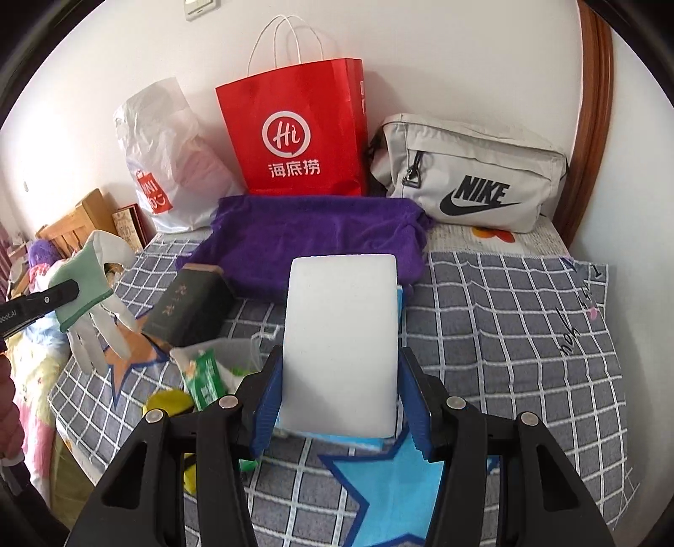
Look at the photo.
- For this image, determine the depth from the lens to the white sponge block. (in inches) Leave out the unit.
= 4.2
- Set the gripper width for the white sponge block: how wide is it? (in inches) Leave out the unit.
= 1.9
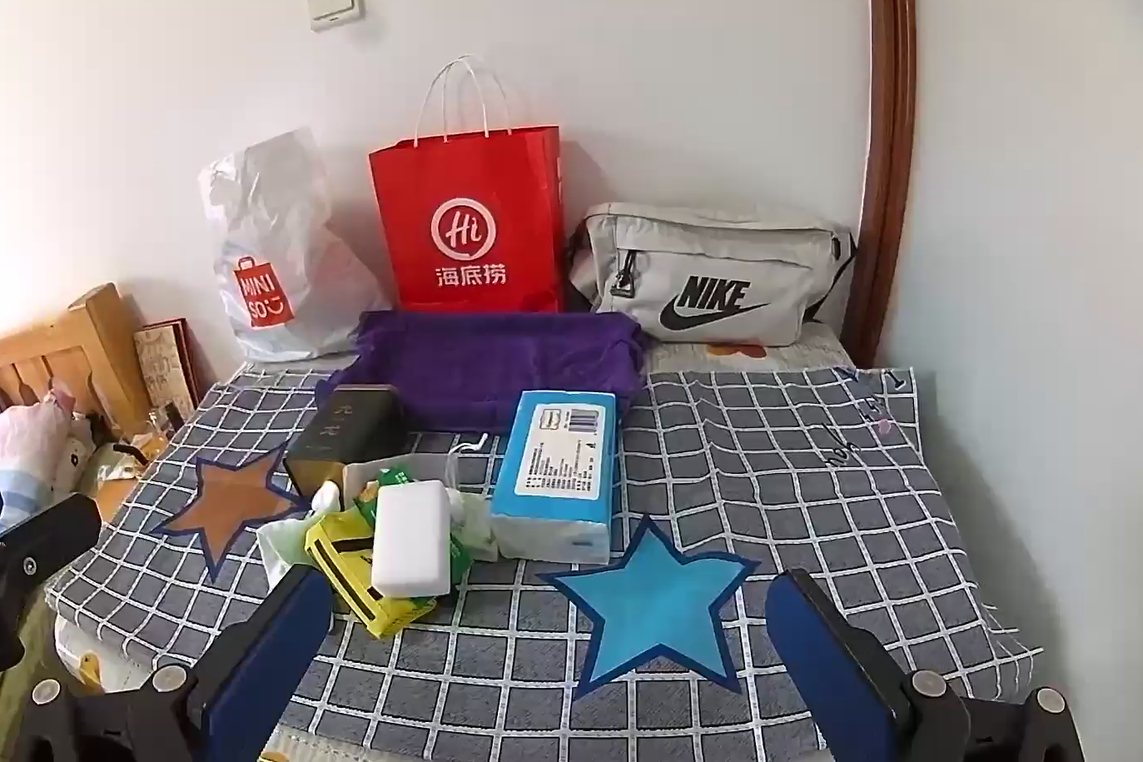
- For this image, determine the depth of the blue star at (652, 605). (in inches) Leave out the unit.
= 14.2
